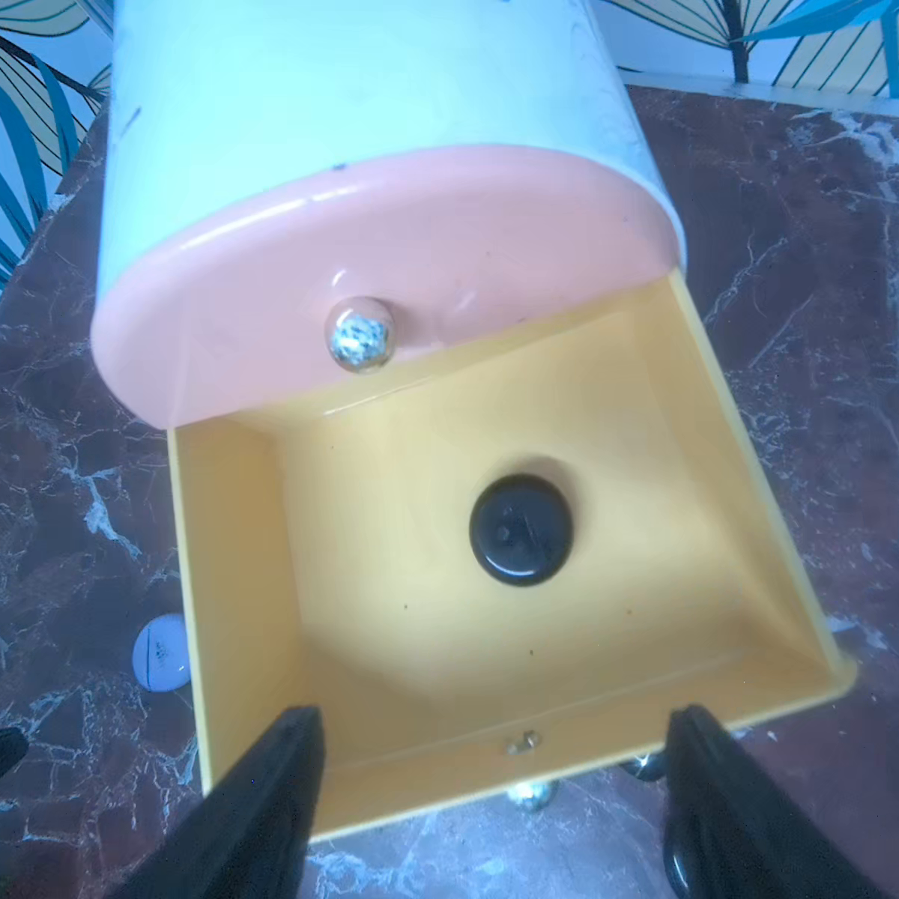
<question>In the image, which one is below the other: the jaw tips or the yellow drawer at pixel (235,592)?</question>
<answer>the jaw tips</answer>
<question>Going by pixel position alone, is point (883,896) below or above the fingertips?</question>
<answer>below</answer>
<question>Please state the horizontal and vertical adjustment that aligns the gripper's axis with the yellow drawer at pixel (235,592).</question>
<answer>left by 11.2 cm; down by 6.4 cm</answer>
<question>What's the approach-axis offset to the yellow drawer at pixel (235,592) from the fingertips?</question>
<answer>10.5 cm</answer>
